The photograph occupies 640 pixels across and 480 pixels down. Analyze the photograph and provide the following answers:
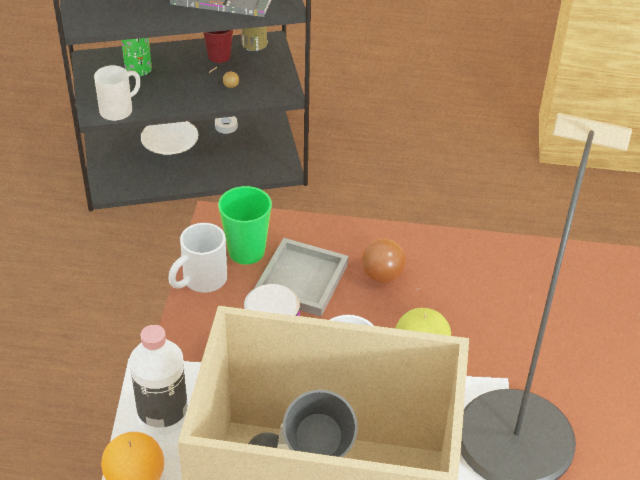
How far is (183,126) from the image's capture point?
3011mm

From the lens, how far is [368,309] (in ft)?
5.37

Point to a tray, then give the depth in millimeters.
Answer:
(306, 273), 1680 millimeters

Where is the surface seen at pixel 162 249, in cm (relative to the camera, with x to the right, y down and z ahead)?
(-38.4, 2.3, 272.2)

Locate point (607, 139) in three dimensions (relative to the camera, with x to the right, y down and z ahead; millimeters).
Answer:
(346, -121, 1344)

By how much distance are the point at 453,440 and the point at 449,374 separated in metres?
0.15

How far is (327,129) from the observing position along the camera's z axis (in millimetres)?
3066

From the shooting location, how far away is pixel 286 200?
2.86 meters

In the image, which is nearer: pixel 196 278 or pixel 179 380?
pixel 179 380

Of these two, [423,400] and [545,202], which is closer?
[423,400]

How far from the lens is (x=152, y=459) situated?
1.37 m

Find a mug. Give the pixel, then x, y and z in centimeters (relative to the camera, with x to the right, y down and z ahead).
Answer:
(201, 265), at (-17.1, 3.7, 161.2)

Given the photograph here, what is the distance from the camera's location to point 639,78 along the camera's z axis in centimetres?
275.5

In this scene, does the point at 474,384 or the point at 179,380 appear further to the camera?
the point at 474,384

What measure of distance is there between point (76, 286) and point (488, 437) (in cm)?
142.4

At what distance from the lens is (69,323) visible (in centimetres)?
254.6

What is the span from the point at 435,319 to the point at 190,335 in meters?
0.35

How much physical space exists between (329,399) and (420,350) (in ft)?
0.41

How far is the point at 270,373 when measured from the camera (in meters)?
1.40
